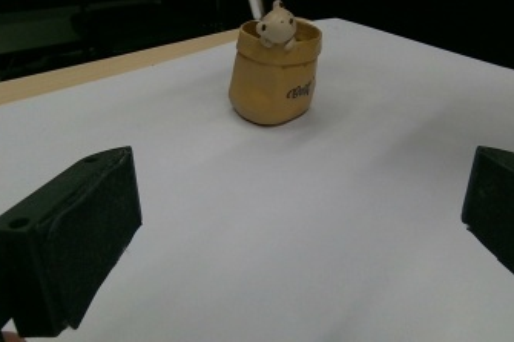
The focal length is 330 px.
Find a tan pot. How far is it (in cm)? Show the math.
Position in the image: (273, 71)
Endpoints: (235, 64), (315, 77)
Apparent span = sqrt((315 - 235)^2 + (77 - 64)^2) = 81 px
True span: about 7.3 cm
Distance = focal length * true span / apparent span = 330 * 7.3 / 81 = 29.7 cm
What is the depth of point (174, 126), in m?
0.296
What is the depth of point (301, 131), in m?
0.309
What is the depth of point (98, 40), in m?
1.069
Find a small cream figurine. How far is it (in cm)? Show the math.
Position in the image: (276, 25)
Endpoints: (274, 43), (280, 0)
Apparent span = sqrt((280 - 274)^2 + (43 - 0)^2) = 43 px
True span: about 3.5 cm
Distance = focal length * true span / apparent span = 330 * 3.5 / 43 = 26.9 cm
